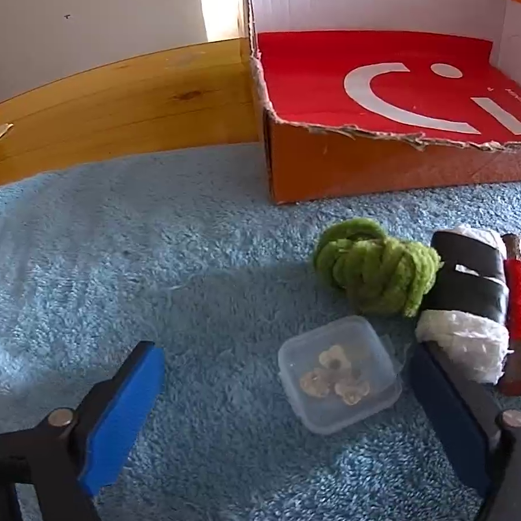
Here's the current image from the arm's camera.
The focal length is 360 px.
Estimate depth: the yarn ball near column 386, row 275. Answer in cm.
11.2 centimeters.
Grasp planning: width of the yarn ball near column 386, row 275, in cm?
2.8 centimeters.
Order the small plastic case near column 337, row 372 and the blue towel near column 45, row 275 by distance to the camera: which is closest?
The small plastic case.
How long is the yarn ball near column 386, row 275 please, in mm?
42 millimeters.
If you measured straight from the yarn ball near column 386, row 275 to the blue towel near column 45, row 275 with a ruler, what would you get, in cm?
15.6 centimeters.
